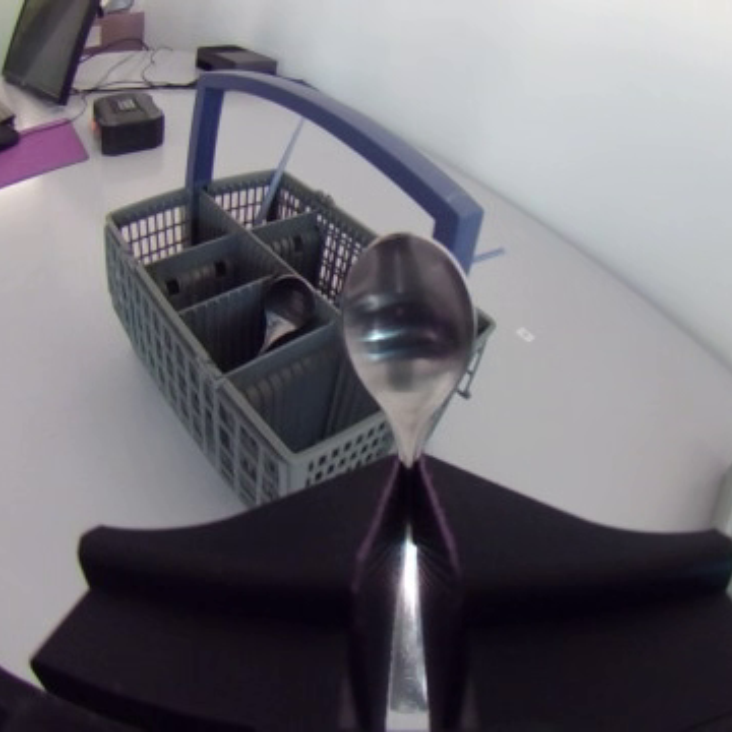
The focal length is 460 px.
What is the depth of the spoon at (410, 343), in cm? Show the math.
Real size: about 2.9 cm
Endpoints: (356, 371), (474, 312)
Size in the image = sqrt((474 - 356)^2 + (371 - 312)^2) = 132 px
Depth = focal length * real size / size in the image = 460 * 2.9 / 132 = 10.1 cm
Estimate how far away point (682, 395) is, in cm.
47.3
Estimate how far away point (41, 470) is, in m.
0.226
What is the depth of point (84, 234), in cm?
39.8
